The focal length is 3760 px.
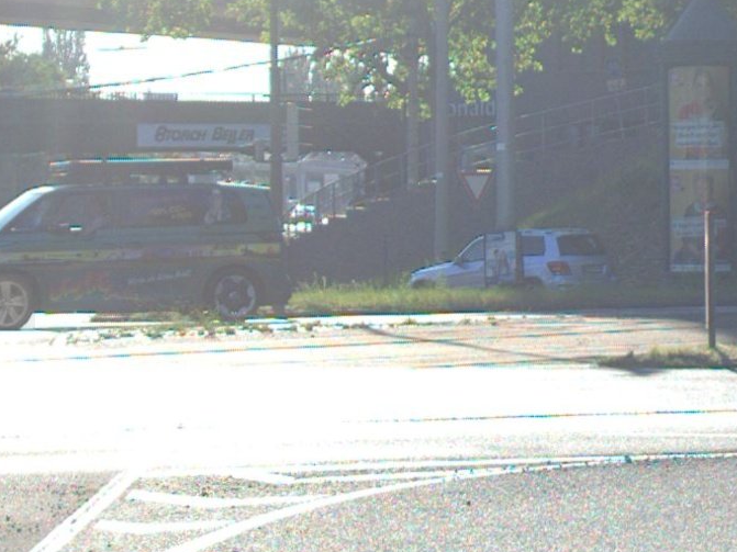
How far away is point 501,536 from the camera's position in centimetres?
1681

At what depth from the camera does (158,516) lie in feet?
59.1

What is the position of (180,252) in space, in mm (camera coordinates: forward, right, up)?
(49390, -2452, 306)

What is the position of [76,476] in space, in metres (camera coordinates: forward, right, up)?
(20.12, -1.55, -1.07)

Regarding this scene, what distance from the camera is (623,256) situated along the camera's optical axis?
71.6 meters

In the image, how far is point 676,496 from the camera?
19.0 metres

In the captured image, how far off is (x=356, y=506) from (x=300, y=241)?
3152cm

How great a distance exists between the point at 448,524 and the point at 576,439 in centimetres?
565

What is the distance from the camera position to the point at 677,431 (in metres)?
23.5

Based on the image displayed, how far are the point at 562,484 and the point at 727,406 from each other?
22.2 feet

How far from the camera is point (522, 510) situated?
59.2 feet

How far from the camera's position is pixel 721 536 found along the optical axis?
55.1 feet

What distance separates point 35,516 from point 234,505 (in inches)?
40.4

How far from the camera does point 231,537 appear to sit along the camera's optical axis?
55.1ft

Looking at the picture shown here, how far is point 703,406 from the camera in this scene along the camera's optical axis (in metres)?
26.4

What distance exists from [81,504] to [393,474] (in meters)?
2.08

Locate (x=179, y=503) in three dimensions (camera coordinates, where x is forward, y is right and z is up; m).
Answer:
(18.70, -0.93, -1.12)
